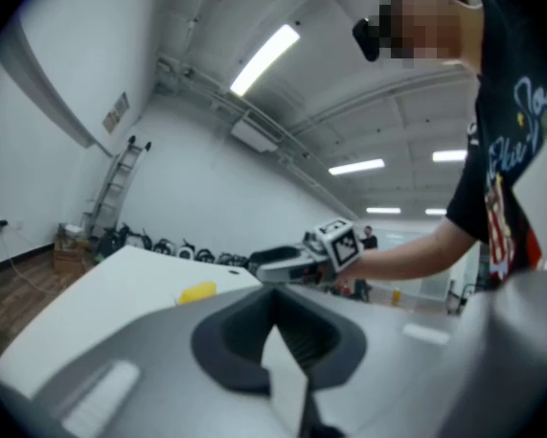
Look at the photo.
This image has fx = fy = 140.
Query: please estimate depth for point (407, 192)
Answer in m. A rough figure will do. Reply in plain English.
Result: In this image, the depth of point (407, 192) is roughly 4.0 meters.
Query: Looking at this photo, what's the depth of point (339, 125) in m? A rough figure will do. Reply in plain English.
Result: Looking through the camera, point (339, 125) is about 2.7 meters away.
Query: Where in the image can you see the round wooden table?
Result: I'd need a view that shows the round wooden table, and this one doesn't.
